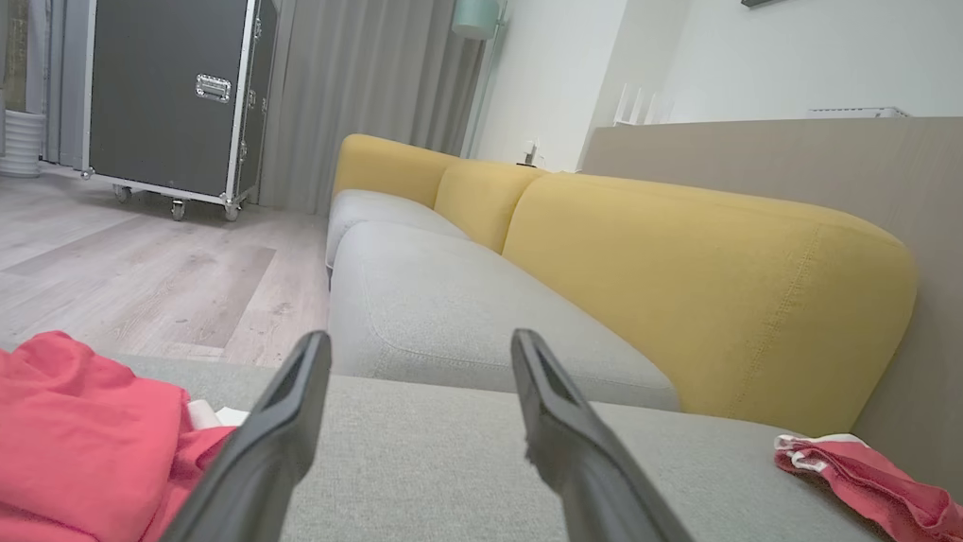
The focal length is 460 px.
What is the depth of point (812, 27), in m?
1.269
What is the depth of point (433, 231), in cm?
173.6
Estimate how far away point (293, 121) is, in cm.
332.4
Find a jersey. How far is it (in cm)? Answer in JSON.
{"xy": [2, 458], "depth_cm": 18.0}
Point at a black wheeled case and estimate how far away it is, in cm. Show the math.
Position in the image: (172, 79)
Edges: (90, 77), (250, 86)
Size in pixels = √((250 − 90)² + (86 − 77)²) = 160 px
True size ≈ 72.4 cm
Distance = focal length × true size / size in pixels = 460 × 72.4 / 160 = 208.2 cm
